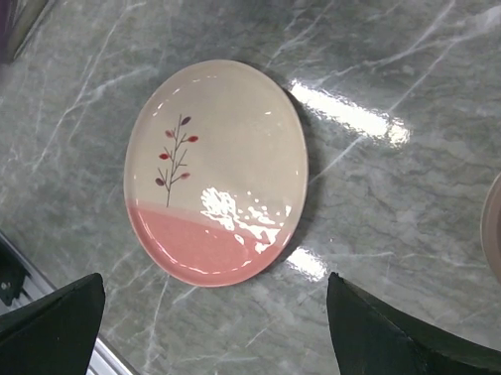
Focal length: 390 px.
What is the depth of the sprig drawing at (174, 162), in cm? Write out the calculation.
Physical size ≈ 9.0 cm
Opposite edges: (165, 205), (185, 117)
Apparent size = √((185 − 165)² + (205 − 117)²) = 90 px
Depth = focal length × physical size / apparent size = 390 × 9.0 / 90 = 39.0 cm
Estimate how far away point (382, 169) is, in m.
0.29
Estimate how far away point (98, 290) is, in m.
0.14
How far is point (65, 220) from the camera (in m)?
0.51
